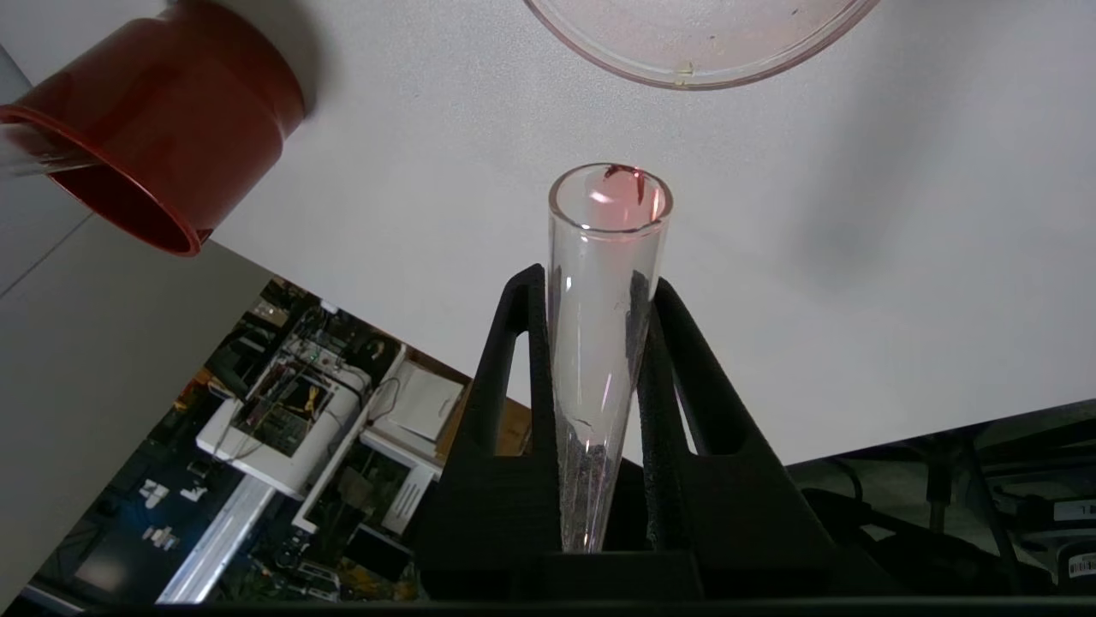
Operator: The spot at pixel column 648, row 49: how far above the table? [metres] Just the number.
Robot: 0.035
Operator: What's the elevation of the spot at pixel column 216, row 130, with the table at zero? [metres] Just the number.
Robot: 0.054
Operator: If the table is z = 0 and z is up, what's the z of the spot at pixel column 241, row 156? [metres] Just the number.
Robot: 0.052
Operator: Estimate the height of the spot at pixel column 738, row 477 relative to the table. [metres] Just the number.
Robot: 0.136
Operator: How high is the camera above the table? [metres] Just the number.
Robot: 0.165
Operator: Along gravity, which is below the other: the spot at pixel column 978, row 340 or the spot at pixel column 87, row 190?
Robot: spot at pixel column 978, row 340
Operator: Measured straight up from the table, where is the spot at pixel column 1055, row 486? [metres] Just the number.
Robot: 0.000
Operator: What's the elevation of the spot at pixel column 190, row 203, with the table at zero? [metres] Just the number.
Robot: 0.084
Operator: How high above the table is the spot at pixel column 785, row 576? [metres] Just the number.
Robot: 0.147
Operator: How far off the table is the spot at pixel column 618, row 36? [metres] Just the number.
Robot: 0.035
